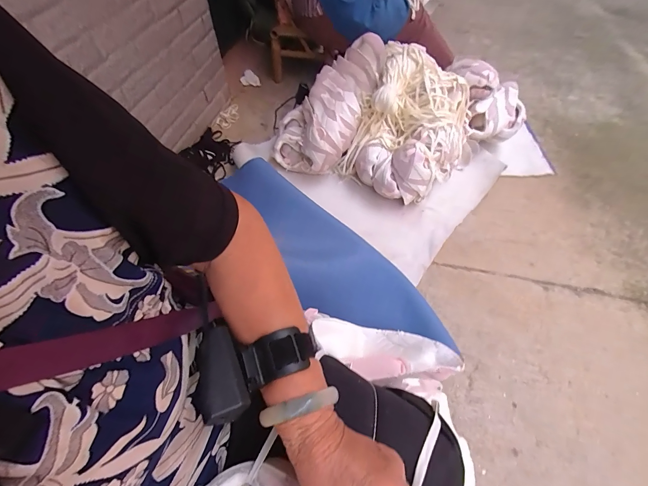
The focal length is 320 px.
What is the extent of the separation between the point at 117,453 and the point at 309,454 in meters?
0.124

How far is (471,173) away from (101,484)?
122.5 cm

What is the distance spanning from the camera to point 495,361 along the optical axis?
789 millimetres

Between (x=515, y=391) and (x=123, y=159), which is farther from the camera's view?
(x=515, y=391)

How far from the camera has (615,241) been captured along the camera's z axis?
1.023m

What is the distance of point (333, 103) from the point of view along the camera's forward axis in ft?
3.289

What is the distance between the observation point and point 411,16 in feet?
4.061

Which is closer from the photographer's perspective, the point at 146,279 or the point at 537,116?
the point at 146,279

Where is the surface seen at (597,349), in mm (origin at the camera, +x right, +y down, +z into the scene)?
(686, 268, 801)

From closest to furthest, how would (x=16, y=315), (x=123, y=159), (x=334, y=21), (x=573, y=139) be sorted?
(x=16, y=315) → (x=123, y=159) → (x=334, y=21) → (x=573, y=139)

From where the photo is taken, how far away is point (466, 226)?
1034 mm

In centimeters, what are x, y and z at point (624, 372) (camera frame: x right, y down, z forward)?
(72.9, 31.3, 77.4)

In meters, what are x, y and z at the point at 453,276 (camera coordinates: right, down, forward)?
(0.380, 0.099, 0.936)

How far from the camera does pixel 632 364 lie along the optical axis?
784 millimetres

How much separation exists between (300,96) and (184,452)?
1.148 metres

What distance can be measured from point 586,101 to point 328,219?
140.7 centimetres

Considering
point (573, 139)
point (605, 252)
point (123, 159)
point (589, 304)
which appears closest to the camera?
point (123, 159)

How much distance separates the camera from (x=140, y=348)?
0.221 m

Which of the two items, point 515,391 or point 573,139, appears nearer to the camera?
point 515,391

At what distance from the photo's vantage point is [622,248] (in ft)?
3.320

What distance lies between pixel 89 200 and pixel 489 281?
97.4 cm

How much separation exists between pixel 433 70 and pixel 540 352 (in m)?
0.883

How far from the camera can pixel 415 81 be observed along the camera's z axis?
100.5 cm
